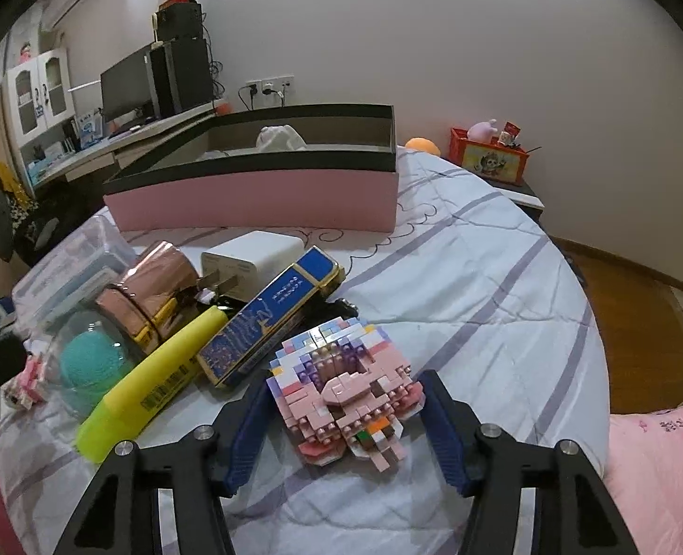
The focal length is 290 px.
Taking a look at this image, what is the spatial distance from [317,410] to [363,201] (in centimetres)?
14.1

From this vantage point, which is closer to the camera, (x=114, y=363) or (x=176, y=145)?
(x=114, y=363)

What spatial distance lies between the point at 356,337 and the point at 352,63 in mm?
1338

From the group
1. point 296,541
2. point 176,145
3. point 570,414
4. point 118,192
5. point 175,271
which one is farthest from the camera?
point 176,145

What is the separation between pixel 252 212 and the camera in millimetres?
208

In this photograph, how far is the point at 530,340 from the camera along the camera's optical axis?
12.6 centimetres

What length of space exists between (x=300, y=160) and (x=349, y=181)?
0.115ft

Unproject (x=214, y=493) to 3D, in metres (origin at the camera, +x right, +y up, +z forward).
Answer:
(-0.033, -0.055, 0.054)

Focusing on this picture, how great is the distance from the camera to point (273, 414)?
10.4 centimetres

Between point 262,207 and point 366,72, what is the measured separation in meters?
1.22

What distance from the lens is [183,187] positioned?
19.9 cm

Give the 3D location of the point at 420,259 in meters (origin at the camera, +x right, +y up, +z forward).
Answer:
(0.049, 0.012, 0.176)

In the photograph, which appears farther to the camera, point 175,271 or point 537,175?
point 537,175

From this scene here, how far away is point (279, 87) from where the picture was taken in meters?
1.13

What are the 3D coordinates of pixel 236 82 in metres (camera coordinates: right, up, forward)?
(-0.520, 0.984, 1.134)

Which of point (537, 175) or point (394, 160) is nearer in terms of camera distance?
point (394, 160)

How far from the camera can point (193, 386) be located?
116 millimetres

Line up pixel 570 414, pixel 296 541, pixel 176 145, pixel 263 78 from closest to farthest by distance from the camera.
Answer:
1. pixel 296 541
2. pixel 570 414
3. pixel 176 145
4. pixel 263 78

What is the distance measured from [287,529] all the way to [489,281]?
0.16 m

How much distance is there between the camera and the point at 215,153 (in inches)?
14.84

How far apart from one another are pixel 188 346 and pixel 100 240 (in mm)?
82

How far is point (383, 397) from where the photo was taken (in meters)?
0.09

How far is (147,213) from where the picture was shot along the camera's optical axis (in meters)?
0.22
